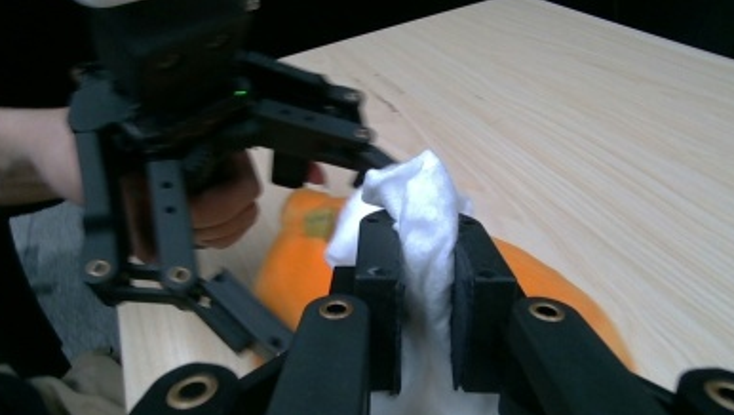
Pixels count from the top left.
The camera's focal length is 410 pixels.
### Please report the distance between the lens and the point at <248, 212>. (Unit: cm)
20.8

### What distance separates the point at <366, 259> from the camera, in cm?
7.8

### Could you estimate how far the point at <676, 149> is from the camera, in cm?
32.0

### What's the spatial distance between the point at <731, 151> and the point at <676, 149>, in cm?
3.8

